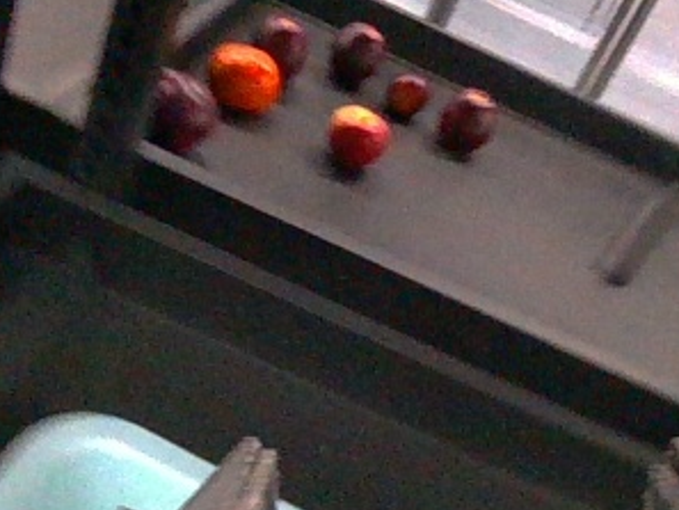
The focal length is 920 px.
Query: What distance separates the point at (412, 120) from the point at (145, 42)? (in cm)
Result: Around 70.1 centimeters
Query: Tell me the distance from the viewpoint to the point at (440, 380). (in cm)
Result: Around 75.7 centimeters
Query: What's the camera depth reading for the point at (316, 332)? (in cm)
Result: Around 76.3 centimeters
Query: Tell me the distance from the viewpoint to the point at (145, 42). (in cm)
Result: Around 70.6 centimeters
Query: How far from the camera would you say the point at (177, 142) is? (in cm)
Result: Around 98.2 centimeters
